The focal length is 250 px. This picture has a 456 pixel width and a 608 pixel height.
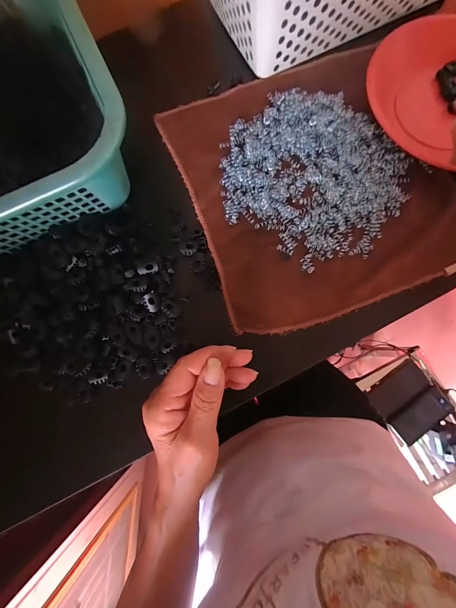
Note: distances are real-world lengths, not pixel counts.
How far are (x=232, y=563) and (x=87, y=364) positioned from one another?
0.252m

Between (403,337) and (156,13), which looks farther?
(403,337)

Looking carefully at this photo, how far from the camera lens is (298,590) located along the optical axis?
0.609 feet

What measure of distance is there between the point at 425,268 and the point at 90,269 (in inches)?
13.83

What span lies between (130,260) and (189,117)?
0.625 feet

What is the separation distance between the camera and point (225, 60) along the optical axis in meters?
0.407

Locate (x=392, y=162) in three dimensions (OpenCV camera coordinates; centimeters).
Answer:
(17.8, -15.3, 27.5)

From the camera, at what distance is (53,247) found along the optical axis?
0.839 feet

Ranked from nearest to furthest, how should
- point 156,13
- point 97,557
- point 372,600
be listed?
1. point 372,600
2. point 156,13
3. point 97,557

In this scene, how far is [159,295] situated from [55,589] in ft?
1.899

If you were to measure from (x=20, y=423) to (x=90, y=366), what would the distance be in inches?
7.78

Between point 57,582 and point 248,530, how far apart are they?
437 mm

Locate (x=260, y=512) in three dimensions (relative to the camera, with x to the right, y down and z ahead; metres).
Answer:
(0.035, 0.226, 0.275)

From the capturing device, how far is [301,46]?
288mm

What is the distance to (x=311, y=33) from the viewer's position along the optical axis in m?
0.279

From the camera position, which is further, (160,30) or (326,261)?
(160,30)

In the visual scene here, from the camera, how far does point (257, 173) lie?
28.1cm

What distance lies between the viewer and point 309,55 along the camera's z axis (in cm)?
30.4

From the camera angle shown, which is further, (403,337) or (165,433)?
(403,337)

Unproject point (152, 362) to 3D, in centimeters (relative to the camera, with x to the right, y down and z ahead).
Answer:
(-7.7, 6.0, 25.9)

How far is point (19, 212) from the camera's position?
211 mm

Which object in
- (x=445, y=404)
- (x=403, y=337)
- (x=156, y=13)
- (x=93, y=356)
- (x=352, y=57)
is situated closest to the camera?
(x=93, y=356)

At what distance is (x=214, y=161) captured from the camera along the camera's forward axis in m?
0.295
